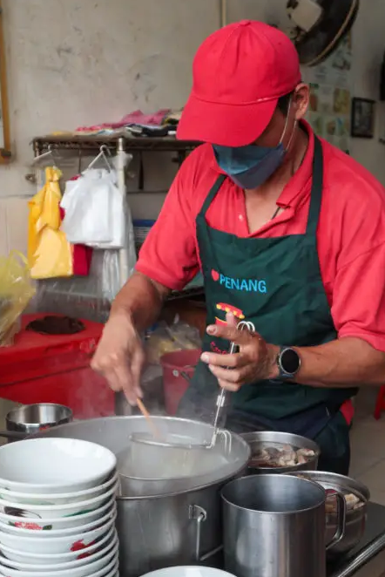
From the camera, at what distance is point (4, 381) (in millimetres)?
2784

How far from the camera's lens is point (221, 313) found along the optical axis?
2090mm

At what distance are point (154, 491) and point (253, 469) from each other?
0.27 m

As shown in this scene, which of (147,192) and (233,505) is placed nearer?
(233,505)

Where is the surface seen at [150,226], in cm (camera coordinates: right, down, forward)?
(-21, -31, 380)

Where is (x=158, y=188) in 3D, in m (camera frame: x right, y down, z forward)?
(-0.20, -0.59, 4.47)

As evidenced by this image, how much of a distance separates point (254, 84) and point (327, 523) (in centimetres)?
94

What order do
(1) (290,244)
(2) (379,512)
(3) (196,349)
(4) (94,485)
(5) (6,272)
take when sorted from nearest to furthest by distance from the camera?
(4) (94,485) < (2) (379,512) < (1) (290,244) < (5) (6,272) < (3) (196,349)

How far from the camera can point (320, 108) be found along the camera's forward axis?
19.1ft

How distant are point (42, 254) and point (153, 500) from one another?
2560 millimetres

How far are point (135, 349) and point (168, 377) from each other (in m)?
1.99

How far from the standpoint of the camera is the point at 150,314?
6.86 ft

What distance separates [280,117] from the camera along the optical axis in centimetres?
175

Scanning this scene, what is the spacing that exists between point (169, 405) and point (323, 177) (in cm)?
204

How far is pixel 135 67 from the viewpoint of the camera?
425 cm

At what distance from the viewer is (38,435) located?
133 centimetres

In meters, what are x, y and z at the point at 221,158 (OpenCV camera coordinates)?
(0.07, -0.31, 1.83)

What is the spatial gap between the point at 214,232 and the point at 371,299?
51cm

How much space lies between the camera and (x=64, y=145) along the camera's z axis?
370 cm

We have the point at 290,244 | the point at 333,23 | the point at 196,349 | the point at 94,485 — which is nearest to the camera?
the point at 94,485

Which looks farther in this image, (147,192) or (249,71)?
(147,192)

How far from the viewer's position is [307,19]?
201 inches
